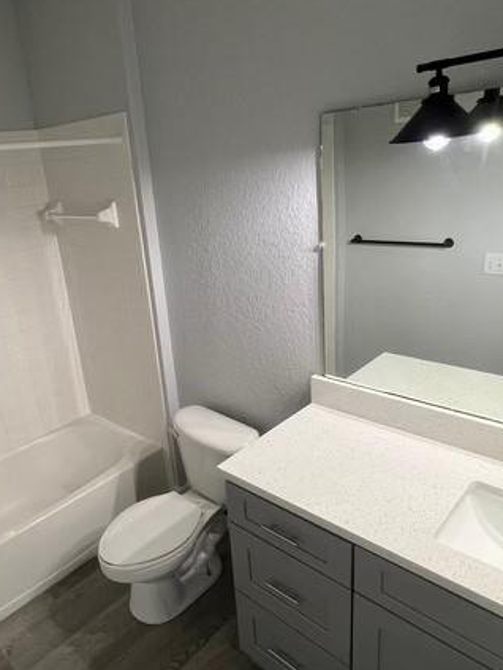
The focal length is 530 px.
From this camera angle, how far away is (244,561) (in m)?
1.59

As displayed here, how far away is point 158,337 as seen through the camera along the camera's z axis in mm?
2322

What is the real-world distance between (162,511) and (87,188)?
1437 mm

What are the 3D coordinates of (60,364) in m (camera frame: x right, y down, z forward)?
(-1.04, 0.16, 2.77)

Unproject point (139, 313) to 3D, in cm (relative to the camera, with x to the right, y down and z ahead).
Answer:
(-51, -9, 234)

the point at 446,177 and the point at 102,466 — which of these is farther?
the point at 102,466

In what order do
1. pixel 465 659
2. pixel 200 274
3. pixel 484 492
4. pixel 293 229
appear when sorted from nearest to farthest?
pixel 465 659
pixel 484 492
pixel 293 229
pixel 200 274

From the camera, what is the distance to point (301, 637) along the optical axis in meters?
1.51

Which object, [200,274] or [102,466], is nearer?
[200,274]

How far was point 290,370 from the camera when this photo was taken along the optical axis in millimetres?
1983

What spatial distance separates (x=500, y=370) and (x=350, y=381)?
1.50 feet

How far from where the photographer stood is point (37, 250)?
2.58 m

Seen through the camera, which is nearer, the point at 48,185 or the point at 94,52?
the point at 94,52

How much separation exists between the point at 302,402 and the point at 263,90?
1085 mm

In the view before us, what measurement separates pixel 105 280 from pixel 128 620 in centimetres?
147

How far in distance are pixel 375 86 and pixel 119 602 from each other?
6.86 ft

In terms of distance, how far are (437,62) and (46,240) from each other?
197 cm

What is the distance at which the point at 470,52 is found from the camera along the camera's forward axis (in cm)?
137

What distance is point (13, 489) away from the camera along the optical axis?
8.38 ft

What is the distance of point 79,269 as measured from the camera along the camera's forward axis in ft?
8.41

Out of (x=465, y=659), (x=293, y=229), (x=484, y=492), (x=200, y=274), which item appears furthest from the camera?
(x=200, y=274)

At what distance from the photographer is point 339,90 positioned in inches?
62.6

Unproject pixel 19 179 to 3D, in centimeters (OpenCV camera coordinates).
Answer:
(-113, -75, 246)
